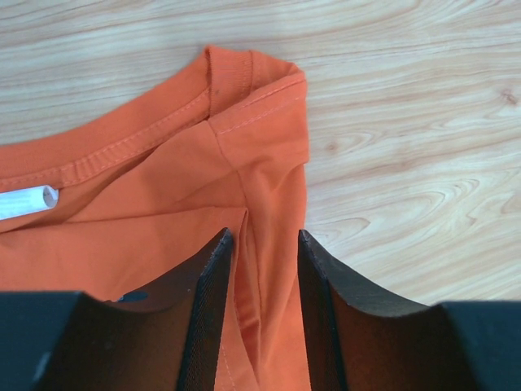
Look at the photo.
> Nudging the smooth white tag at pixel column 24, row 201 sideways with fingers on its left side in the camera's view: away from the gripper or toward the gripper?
toward the gripper
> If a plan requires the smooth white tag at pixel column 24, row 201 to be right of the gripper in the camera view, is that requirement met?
no
